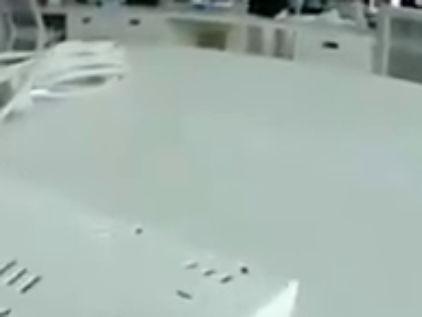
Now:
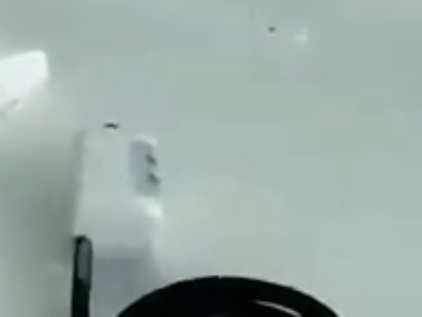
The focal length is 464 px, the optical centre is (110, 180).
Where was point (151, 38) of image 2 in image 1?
[386, 224]
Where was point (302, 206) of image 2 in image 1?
out of view
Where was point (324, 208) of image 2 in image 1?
out of view
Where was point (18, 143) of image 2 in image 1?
out of view
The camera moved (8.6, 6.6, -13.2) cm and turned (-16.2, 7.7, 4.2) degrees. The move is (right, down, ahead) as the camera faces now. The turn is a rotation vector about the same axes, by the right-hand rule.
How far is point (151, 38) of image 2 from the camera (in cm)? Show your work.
In image 1: (386, 224)
Lens distortion: too large to triangulate
Estimated depth ≈ 36.9 cm
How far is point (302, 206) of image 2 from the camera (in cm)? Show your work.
In image 1: out of view, so can't triangulate
Estimated depth ≈ 21.1 cm
